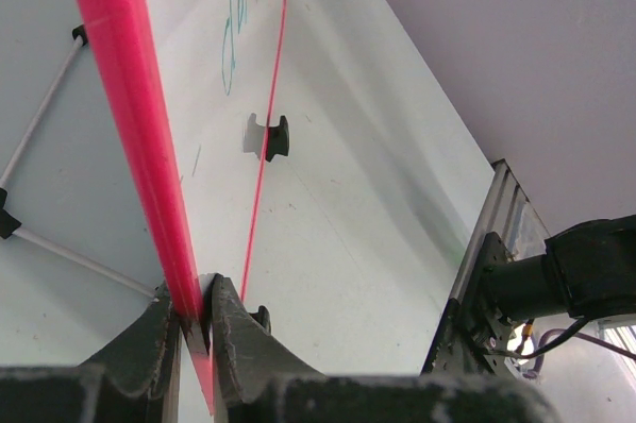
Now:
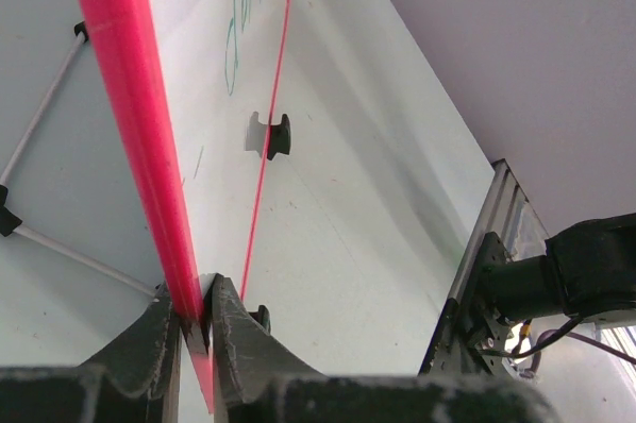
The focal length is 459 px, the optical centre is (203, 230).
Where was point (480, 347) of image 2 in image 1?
[482, 346]
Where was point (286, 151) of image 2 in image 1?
[285, 152]
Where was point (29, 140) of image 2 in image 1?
[28, 143]
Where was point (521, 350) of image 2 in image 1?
[524, 350]
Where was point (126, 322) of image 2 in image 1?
[125, 324]
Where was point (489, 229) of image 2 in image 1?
[490, 229]
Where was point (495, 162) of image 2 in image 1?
[494, 162]
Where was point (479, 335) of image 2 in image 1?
[481, 335]
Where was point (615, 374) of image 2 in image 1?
[619, 374]
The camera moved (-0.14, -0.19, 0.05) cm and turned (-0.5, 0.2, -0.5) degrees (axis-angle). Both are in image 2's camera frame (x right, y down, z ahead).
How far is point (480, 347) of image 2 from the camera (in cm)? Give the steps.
Match in image 1: (482, 346)
Lens distortion: small
Without the rotation = (482, 346) rotated by (0.5, -0.2, 0.5) degrees = (478, 344)
Disparity in y = 344 − 347 = -3 px, too small to triangulate
Depth ≈ 45.3 cm
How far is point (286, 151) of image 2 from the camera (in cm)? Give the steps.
Match in image 1: (285, 152)
Lens distortion: small
Without the rotation = (285, 152) rotated by (0.5, -0.2, 0.5) degrees = (284, 149)
Disparity in x = 284 − 286 = -2 px, too small to triangulate
Depth ≈ 36.0 cm
